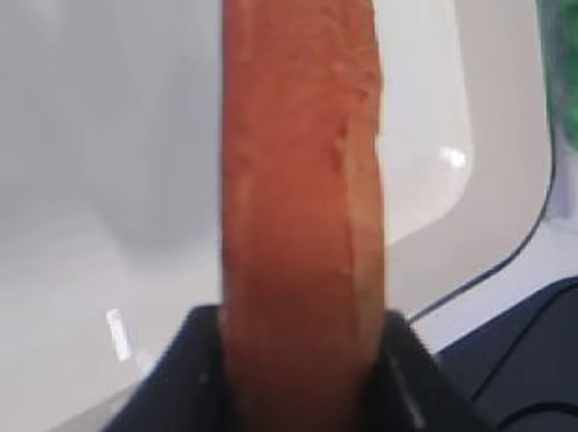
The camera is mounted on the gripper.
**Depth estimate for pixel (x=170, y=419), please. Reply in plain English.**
About 8.9 cm.

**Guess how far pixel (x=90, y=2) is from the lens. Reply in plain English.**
Looks like 20.8 cm.

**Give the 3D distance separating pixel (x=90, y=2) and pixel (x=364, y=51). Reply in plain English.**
About 12.6 cm.

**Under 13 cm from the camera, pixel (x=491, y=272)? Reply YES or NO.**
NO.

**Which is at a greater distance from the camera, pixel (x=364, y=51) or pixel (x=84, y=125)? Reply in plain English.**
Pixel (x=84, y=125) is the more distant one.

